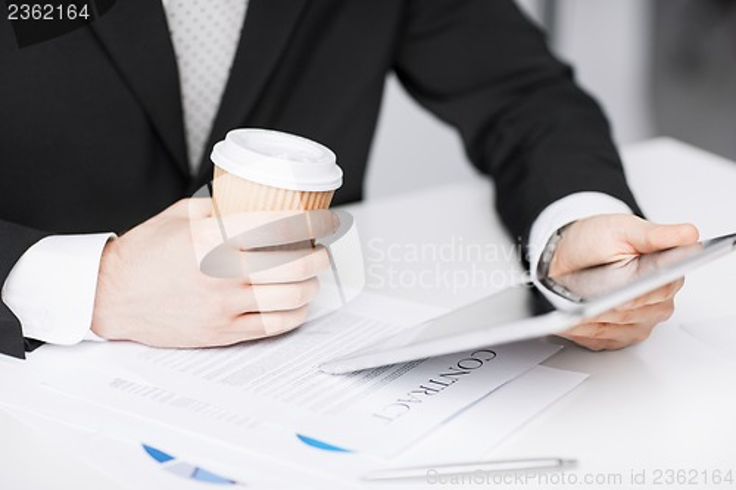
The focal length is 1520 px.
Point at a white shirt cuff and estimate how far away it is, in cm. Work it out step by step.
Location: (561, 219)
Edges: (530, 274), (593, 193)
Span in pixels = √((593 − 530)² + (274 − 193)²) = 103 px
Actual span ≈ 8.0 cm
Depth = focal length × actual span ÷ span in pixels = 1520 × 8.0 ÷ 103 = 118.1 cm
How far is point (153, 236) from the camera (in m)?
1.05
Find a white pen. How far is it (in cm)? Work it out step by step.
Location: (470, 468)
Edges: (362, 477), (576, 461)
Span in pixels = √((576 − 362)² + (477 − 461)²) = 215 px
Actual span ≈ 12.6 cm
Depth = focal length × actual span ÷ span in pixels = 1520 × 12.6 ÷ 215 = 89.1 cm
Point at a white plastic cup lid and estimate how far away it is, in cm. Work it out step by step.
Location: (278, 161)
Edges: (214, 147), (342, 174)
Span in pixels = √((342 − 214)² + (174 − 147)²) = 131 px
Actual span ≈ 8.3 cm
Depth = focal length × actual span ÷ span in pixels = 1520 × 8.3 ÷ 131 = 96.3 cm
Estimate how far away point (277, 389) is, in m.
0.97
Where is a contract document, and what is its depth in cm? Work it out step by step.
Location: (299, 381)
Edges: (47, 381), (555, 350)
Span in pixels = √((555 − 47)² + (381 − 350)²) = 509 px
Actual span ≈ 32.8 cm
Depth = focal length × actual span ÷ span in pixels = 1520 × 32.8 ÷ 509 = 97.9 cm
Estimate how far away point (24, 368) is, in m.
1.01
